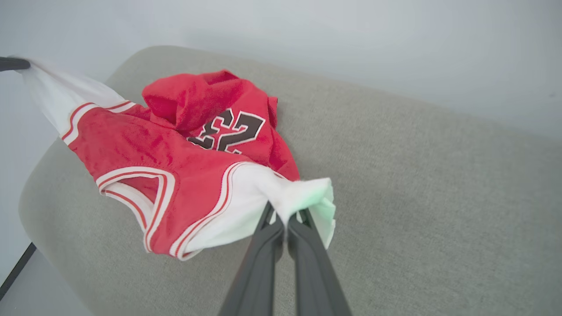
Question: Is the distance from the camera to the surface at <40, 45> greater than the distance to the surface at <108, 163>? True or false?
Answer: true

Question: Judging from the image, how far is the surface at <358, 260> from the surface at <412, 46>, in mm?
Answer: 365 millimeters

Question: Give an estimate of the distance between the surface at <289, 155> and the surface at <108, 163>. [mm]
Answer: 217 millimeters

